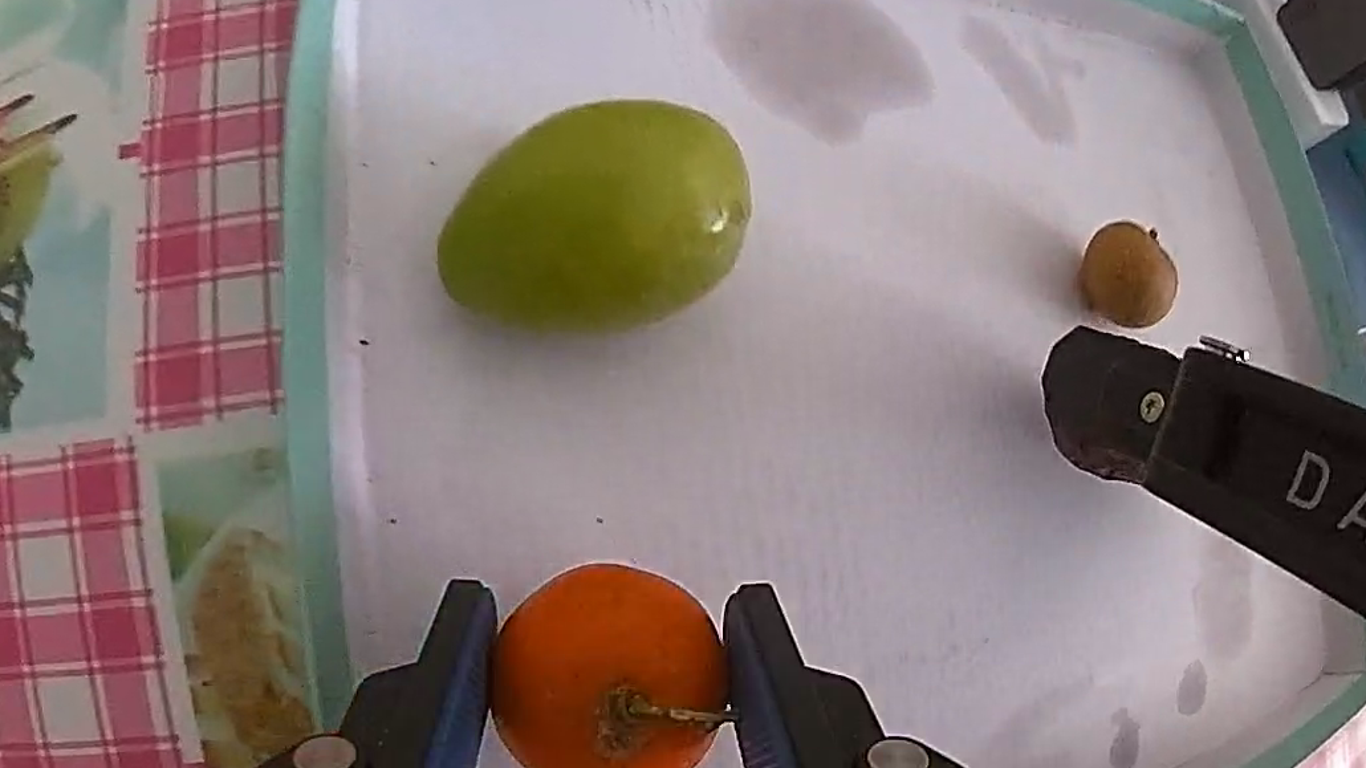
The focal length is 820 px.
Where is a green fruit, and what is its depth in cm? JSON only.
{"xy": [593, 214], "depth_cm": 11.9}
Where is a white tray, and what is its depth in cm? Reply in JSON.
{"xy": [852, 462], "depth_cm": 15.4}
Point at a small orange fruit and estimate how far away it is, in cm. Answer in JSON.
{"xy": [608, 681], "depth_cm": 10.2}
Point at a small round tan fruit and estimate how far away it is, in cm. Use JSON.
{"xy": [1127, 275], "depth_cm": 16.0}
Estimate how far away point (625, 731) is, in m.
0.100
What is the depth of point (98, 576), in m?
0.124
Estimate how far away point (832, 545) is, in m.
0.149
